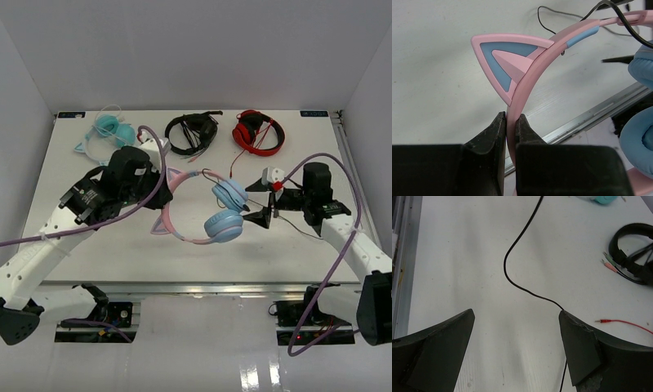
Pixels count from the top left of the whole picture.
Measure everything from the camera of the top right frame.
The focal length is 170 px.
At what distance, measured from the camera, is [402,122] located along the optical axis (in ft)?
1.137

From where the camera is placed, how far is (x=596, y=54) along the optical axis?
0.483 m

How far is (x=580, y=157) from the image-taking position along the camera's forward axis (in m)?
0.033

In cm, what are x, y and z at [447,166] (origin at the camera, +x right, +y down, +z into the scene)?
(-1.5, 1.4, 3.3)

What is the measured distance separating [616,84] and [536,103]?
0.866 ft

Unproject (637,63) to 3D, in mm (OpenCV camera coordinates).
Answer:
(96, -29, 140)

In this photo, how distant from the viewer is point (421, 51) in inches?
13.97

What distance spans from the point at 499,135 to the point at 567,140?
401 mm

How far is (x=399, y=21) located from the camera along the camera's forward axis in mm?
342

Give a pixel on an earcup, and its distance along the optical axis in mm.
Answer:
[641,141], 164 mm

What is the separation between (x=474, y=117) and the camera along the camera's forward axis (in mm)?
390

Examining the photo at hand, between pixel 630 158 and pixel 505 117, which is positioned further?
pixel 630 158

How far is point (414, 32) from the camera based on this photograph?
1.150 ft

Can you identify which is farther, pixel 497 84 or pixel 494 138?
pixel 497 84

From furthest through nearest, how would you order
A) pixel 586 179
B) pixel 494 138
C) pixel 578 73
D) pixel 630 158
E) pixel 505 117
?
pixel 578 73
pixel 630 158
pixel 505 117
pixel 494 138
pixel 586 179

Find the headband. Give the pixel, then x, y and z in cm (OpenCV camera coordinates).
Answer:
[532, 73], at (0.7, -1.6, 11.3)

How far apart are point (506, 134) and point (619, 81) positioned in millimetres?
500

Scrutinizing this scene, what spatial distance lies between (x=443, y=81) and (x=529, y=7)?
0.920 feet

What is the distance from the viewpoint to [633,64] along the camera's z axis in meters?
0.144
